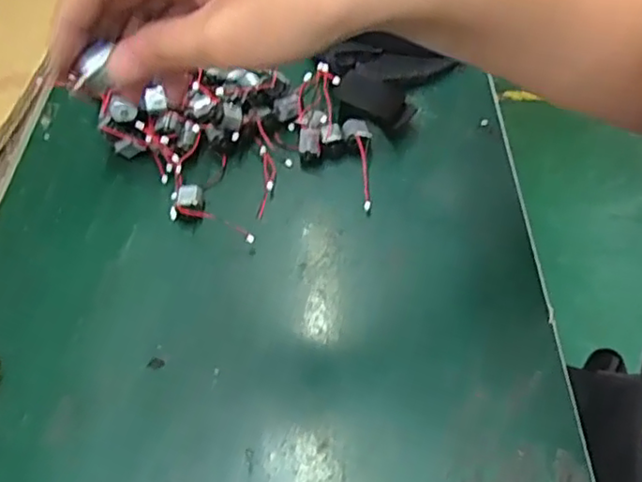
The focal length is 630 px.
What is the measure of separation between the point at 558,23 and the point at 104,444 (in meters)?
0.332

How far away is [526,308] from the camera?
40.9cm

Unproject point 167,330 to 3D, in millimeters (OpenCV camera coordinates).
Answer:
(-99, 58, 405)

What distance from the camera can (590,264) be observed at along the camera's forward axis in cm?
122.3

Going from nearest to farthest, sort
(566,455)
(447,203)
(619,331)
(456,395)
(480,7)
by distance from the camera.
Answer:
1. (480,7)
2. (566,455)
3. (456,395)
4. (447,203)
5. (619,331)

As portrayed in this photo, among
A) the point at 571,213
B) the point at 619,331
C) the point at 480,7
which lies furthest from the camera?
the point at 571,213

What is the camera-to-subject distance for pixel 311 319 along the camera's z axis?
403 millimetres

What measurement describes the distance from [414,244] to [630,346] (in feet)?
2.698

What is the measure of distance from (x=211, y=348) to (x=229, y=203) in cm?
12.5

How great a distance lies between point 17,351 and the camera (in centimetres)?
39.7

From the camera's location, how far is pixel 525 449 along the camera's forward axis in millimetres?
340

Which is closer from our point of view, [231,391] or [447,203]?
[231,391]

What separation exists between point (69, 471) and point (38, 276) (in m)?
0.146

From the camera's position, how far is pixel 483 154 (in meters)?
0.495

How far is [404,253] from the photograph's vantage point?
44.4 centimetres

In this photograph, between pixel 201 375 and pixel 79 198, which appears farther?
pixel 79 198

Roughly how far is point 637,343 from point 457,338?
84.7 centimetres

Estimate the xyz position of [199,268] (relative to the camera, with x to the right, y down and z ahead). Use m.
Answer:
(-0.084, 0.019, 0.435)

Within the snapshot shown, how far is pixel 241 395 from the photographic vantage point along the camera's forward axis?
0.378 m

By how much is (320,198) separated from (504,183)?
141 mm

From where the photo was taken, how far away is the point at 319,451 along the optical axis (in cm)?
34.9

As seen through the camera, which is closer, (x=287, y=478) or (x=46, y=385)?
(x=287, y=478)

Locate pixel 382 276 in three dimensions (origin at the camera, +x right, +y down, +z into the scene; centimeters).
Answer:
(4.2, 2.4, 42.8)
